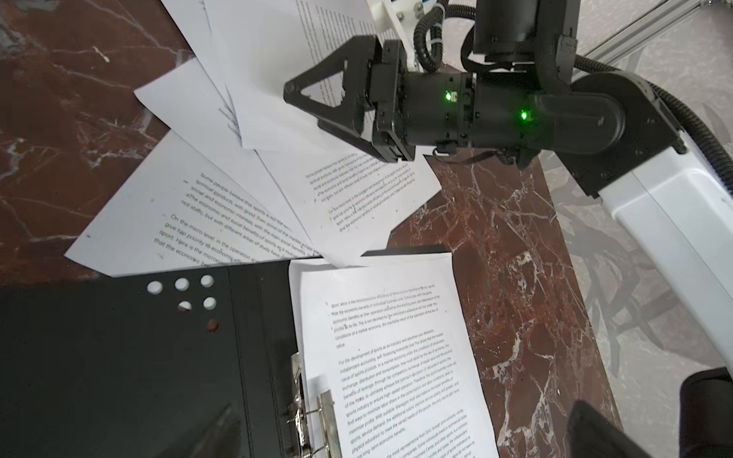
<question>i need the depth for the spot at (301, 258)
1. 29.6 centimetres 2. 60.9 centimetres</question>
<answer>1.</answer>
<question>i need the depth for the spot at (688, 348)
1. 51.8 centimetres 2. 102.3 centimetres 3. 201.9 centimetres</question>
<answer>1.</answer>
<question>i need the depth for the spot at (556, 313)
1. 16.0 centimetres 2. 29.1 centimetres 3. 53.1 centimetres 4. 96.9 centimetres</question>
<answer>3.</answer>
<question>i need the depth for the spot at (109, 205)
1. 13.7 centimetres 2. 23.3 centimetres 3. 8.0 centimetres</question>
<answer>2.</answer>
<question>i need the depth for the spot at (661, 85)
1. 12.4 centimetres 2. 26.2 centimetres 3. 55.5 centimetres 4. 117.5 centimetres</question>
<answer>3.</answer>
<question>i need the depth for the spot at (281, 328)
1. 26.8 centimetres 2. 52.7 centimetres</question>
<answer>1.</answer>
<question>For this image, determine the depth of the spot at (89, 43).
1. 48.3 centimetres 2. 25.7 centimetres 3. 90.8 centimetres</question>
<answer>2.</answer>
